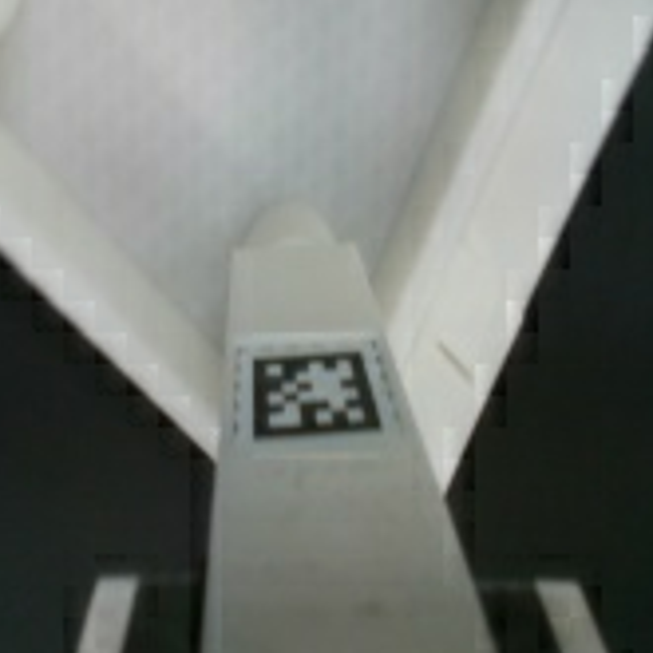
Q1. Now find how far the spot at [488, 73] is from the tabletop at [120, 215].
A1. Around 0.101 m.

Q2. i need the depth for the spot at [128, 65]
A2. The spot at [128, 65] sits about 0.166 m away.

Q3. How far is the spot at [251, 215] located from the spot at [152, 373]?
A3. My estimate is 0.039 m.

